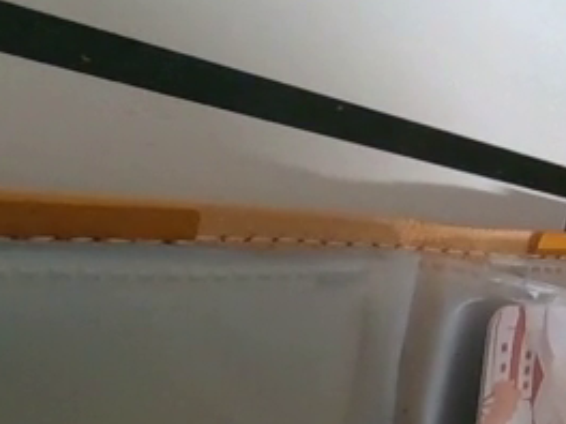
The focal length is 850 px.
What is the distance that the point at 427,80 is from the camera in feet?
0.312

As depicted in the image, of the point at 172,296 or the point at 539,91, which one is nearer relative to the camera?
the point at 172,296

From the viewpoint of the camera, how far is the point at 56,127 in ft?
0.251

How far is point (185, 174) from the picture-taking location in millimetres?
83

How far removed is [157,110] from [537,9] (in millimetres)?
49

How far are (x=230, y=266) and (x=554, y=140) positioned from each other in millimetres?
49

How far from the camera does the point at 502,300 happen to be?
3.61 inches

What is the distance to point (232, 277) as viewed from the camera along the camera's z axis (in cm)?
8.2

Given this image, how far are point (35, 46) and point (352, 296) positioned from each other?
38mm

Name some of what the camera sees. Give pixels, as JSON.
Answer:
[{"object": "clear inner pocket", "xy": [438, 422]}]

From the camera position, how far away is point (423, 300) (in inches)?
3.67

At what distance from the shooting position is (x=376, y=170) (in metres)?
0.093

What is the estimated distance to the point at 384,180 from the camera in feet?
0.308

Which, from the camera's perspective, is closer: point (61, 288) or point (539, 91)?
point (61, 288)

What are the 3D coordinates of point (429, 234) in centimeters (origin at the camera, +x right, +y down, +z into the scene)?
(1.7, 0.3, 9.8)

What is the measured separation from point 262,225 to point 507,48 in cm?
3.8

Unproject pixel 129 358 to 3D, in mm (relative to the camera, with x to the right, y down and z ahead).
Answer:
(-13, 13, 76)

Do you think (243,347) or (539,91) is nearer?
(243,347)
